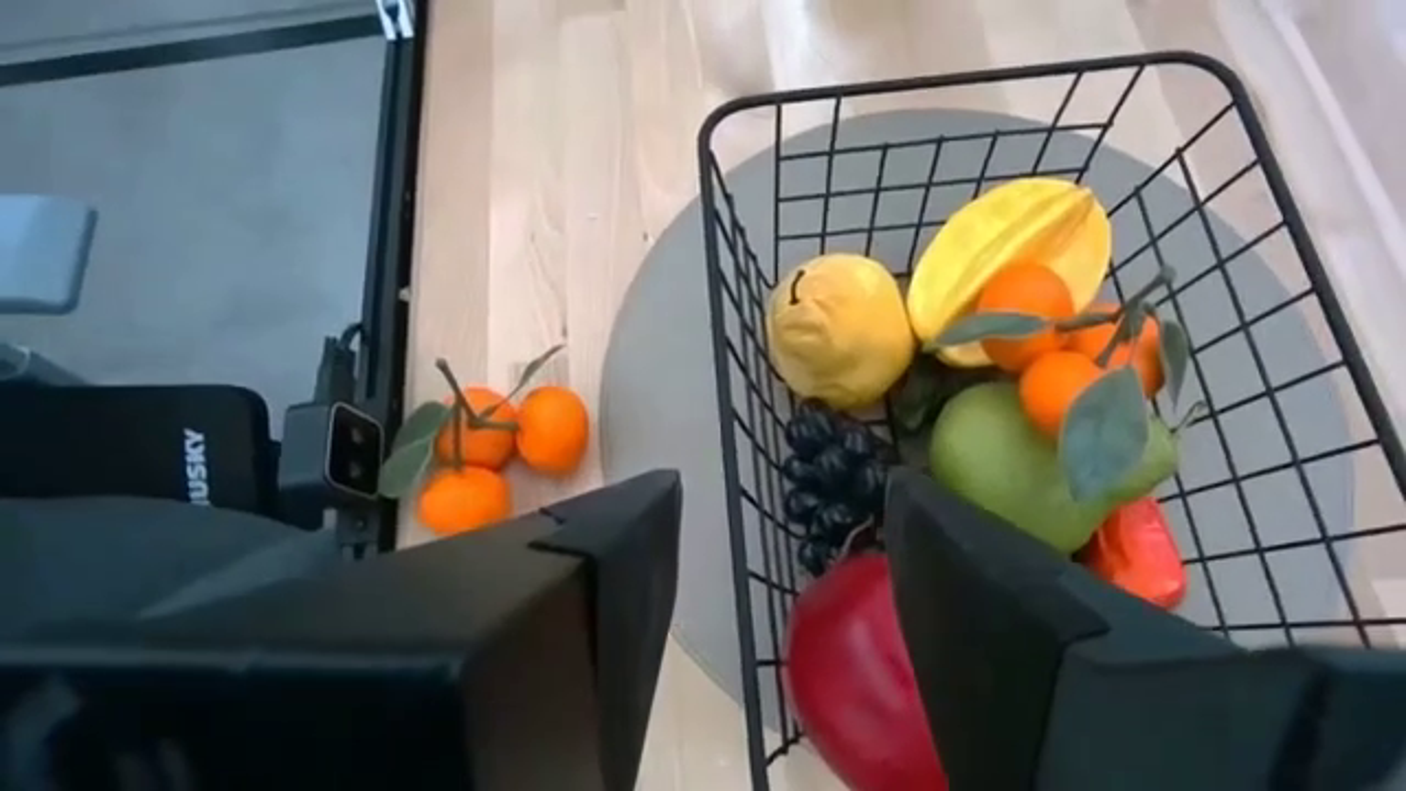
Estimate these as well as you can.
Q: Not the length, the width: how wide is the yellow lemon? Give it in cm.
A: 6.6 cm.
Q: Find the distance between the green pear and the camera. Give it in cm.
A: 28.1 cm.
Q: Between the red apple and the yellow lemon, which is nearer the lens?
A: The red apple.
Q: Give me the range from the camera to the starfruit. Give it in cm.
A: 31.2 cm.
